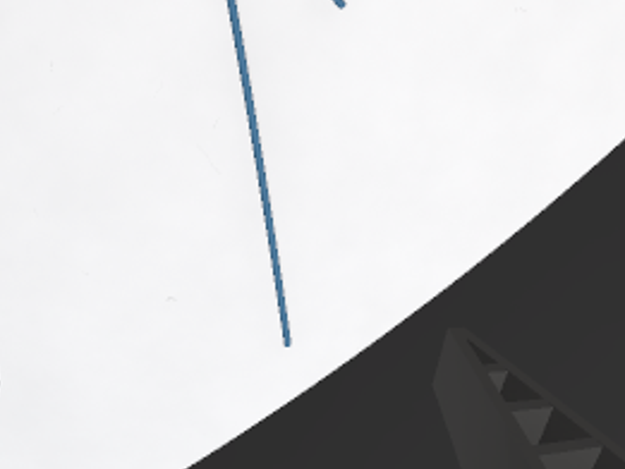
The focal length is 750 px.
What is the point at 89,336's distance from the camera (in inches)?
16.61

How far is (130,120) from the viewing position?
0.360m

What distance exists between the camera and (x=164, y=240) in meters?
0.397

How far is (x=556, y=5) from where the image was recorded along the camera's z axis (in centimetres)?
36.6

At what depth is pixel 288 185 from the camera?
392mm

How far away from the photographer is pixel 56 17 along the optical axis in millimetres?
327

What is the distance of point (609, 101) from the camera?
1.309 feet

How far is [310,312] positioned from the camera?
0.436 metres

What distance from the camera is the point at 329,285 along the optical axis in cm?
42.8
